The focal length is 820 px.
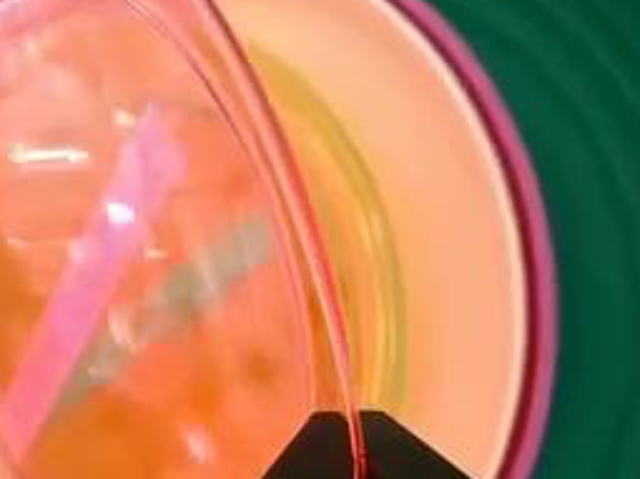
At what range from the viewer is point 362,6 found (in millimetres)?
179

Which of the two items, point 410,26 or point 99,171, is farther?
point 410,26

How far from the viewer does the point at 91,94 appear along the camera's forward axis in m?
0.15

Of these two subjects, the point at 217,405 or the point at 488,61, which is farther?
the point at 488,61

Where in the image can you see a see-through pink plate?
(69, 292)

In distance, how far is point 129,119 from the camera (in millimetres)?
143

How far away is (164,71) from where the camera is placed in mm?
139

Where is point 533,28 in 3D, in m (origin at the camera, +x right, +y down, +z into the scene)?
(0.050, -0.049, 0.200)

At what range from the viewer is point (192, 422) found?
137 mm

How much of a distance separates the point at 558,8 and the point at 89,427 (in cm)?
14.1

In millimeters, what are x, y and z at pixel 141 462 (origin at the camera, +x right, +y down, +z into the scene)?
(-32, 39, 139)

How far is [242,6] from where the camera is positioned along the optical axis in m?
0.19

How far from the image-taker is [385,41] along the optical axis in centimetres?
17.7

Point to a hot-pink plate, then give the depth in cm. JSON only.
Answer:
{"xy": [533, 239], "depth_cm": 16.5}

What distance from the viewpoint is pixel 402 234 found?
0.17 m

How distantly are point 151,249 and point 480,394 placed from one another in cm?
7.2

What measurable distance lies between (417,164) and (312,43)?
0.04 metres

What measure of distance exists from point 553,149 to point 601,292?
35 mm

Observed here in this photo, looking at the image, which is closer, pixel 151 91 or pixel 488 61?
pixel 151 91
